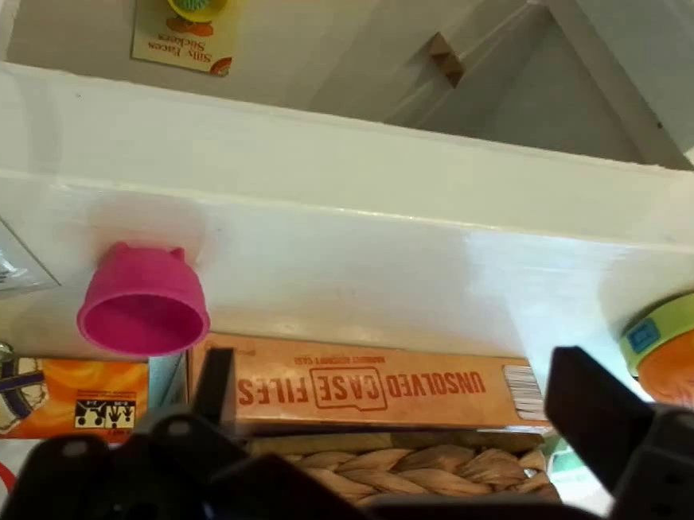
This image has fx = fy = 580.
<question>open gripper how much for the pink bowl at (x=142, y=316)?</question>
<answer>5.1 cm</answer>
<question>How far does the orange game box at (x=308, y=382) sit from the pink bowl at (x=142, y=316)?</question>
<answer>11.0 cm</answer>
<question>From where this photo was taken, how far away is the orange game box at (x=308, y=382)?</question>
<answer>35.0 cm</answer>
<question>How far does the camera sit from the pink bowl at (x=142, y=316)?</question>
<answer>29.8 cm</answer>
